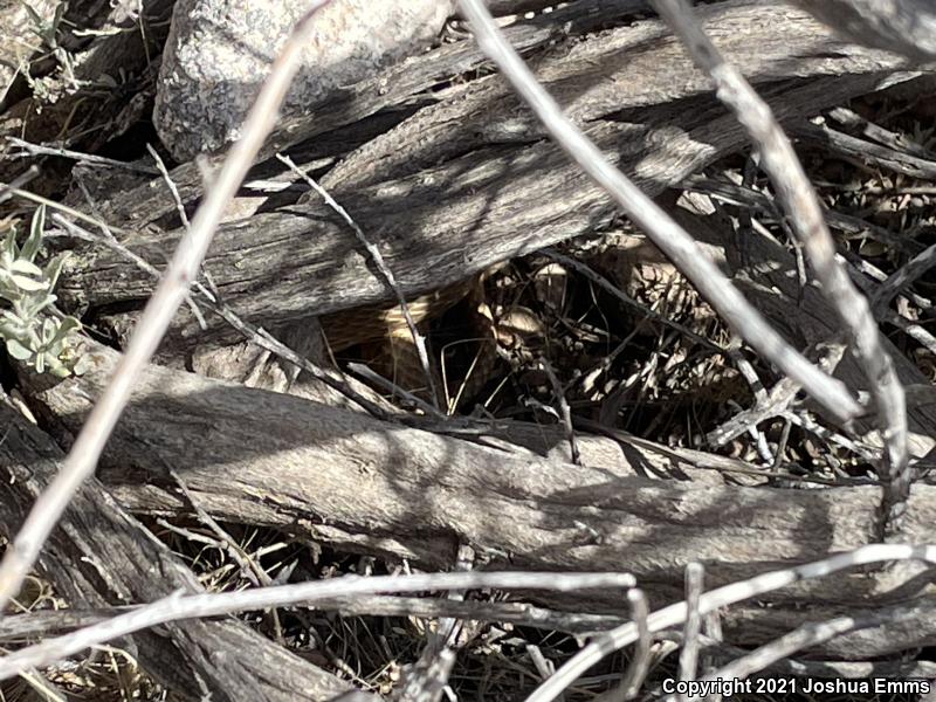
| point-to-point distance the weathered log seen at (427, 222)–the thin twig seen at (379, 268) | 1.4 inches |
| measured depth of the thin twig seen at (379, 268) | 35.6 inches |
| the weathered log seen at (427, 222) depth | 35.4 inches |
